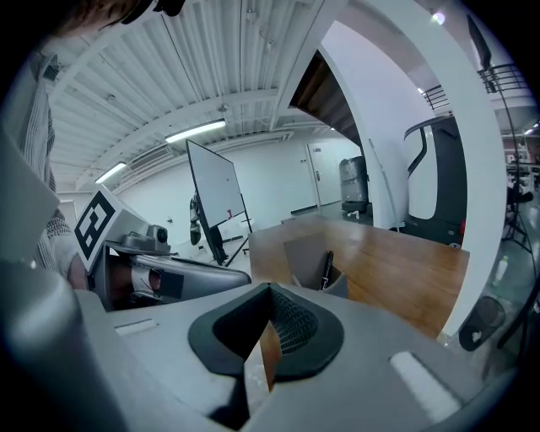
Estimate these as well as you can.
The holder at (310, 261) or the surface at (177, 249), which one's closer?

the holder at (310, 261)

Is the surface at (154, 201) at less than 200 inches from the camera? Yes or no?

yes

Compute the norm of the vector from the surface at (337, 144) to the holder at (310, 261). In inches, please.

187.1 inches

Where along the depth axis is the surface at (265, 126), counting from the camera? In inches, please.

115.0 inches

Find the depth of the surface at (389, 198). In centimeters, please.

91.2 centimeters

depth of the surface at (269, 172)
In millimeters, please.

3405 millimeters

